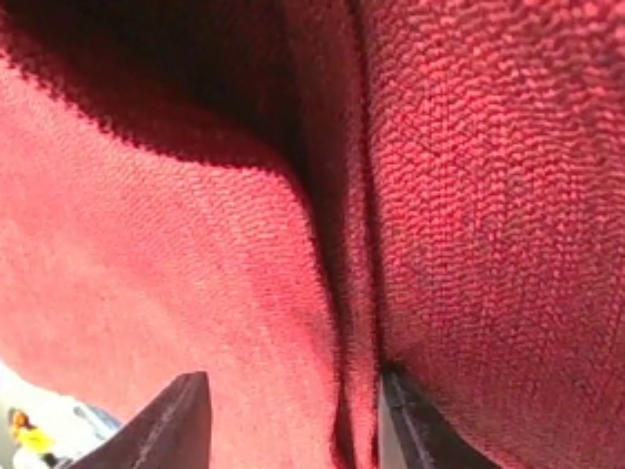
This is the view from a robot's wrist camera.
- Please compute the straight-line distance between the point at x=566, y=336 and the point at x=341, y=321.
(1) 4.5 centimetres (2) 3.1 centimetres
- 1
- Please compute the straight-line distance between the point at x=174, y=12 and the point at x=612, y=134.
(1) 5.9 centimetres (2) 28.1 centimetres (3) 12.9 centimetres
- 1
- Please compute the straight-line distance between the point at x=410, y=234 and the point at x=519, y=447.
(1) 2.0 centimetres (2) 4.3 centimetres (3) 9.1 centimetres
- 2
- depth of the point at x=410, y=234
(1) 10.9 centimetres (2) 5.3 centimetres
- 1
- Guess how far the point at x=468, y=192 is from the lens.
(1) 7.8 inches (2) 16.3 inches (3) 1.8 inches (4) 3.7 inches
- 4
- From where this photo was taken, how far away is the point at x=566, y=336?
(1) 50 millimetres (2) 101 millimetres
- 2
